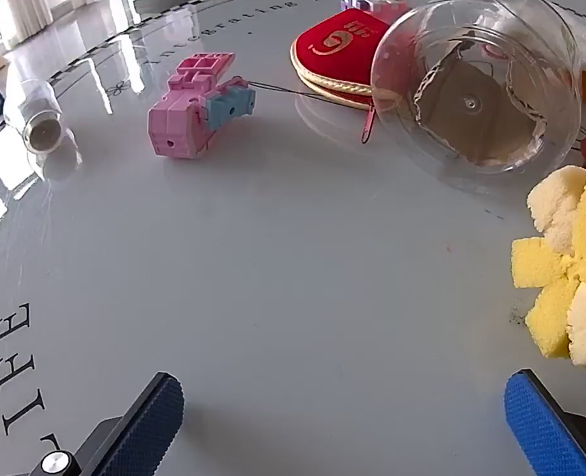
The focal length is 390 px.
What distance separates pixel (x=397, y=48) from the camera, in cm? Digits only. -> 15.8
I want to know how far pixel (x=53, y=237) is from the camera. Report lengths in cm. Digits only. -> 17.2
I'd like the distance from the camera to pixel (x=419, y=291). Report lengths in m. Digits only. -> 0.131
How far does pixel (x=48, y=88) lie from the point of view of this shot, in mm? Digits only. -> 229
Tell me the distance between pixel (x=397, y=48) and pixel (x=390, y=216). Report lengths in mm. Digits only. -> 77
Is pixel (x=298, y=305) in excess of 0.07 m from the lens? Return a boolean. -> true
